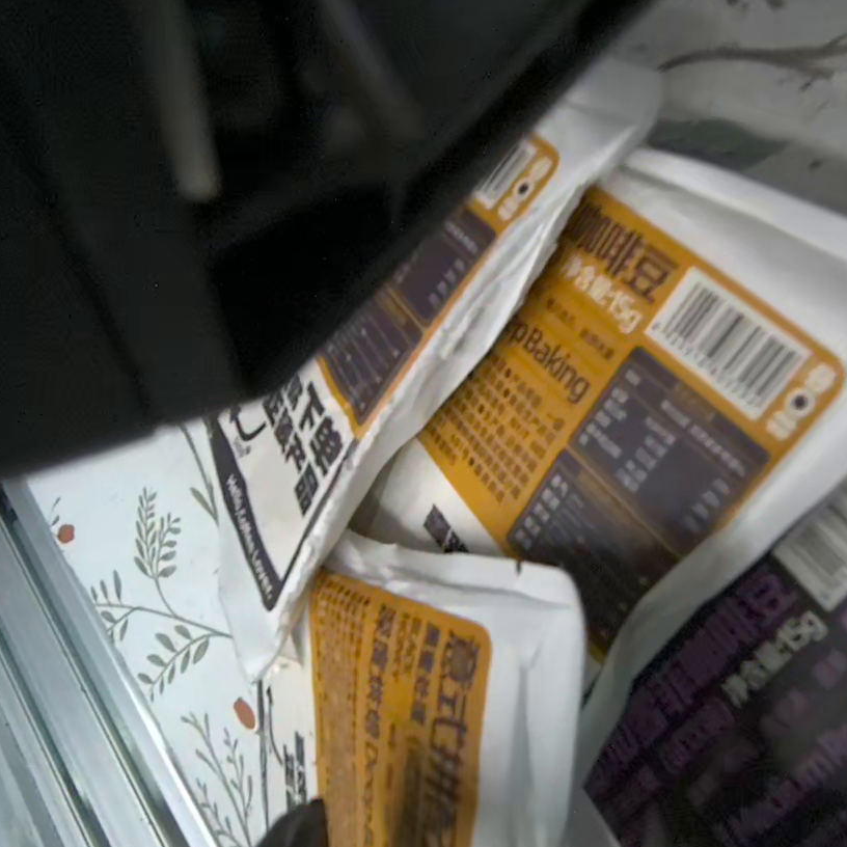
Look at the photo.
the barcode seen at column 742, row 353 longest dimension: 21 mm.
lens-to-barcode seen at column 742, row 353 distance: 103 mm.
